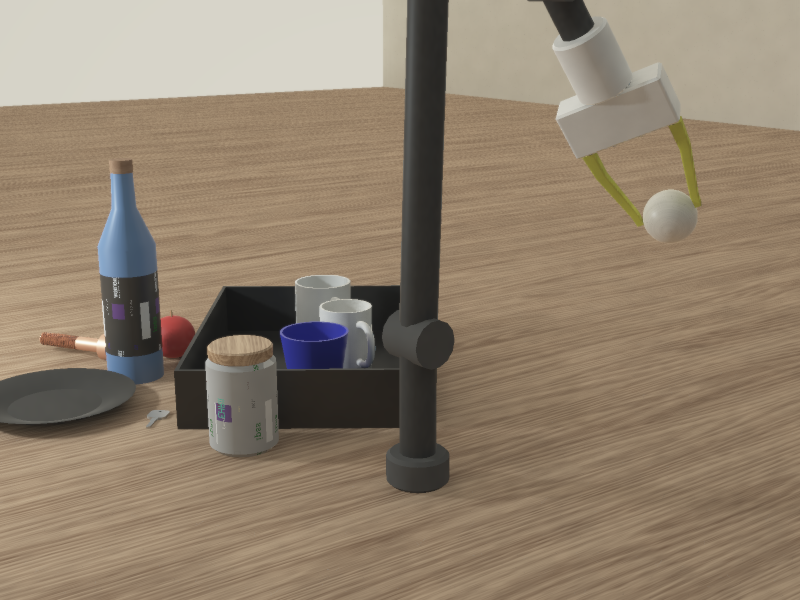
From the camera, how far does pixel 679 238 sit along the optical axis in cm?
130.9

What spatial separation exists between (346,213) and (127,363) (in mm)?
1259

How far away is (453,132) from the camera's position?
432.0 cm

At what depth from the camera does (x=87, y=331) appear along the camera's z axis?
1.679 m

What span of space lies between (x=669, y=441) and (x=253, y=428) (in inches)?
19.13

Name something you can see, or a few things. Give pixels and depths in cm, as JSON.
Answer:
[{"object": "ball", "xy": [670, 216], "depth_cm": 129.3}, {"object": "cup", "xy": [314, 350], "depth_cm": 134.3}]

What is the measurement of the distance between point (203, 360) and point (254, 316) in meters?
0.228

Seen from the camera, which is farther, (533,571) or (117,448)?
(117,448)

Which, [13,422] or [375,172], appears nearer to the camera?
[13,422]

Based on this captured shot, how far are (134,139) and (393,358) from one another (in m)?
2.858

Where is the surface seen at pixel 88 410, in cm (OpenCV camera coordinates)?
(-39.3, 13.9, 133.9)

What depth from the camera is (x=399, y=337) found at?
1.089 meters

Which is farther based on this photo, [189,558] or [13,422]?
[13,422]

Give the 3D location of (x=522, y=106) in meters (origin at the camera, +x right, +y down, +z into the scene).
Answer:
(0.627, -0.990, 5.434)

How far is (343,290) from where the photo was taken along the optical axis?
5.077 ft

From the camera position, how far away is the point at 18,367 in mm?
1512

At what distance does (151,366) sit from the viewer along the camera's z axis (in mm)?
1448

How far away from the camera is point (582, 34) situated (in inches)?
46.73
